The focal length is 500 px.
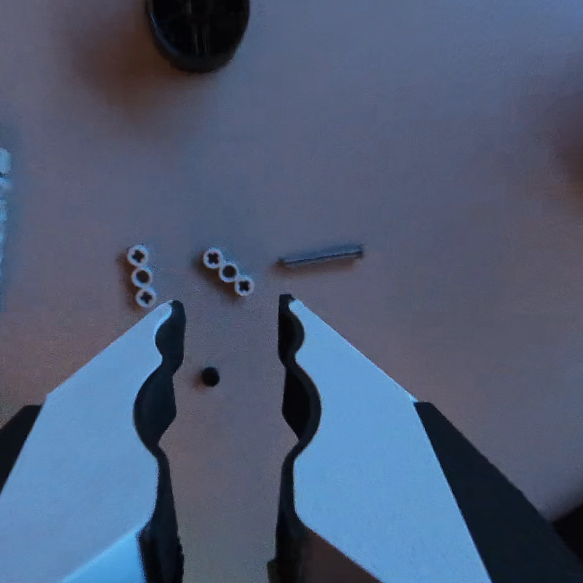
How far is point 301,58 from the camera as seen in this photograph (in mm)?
179

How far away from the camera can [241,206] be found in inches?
7.41

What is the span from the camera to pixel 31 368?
187 mm

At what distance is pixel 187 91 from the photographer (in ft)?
0.571

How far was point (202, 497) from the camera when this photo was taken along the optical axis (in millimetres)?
218

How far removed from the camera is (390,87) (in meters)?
0.188

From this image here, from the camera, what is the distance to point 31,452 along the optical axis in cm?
7.7

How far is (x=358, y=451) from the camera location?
0.271ft
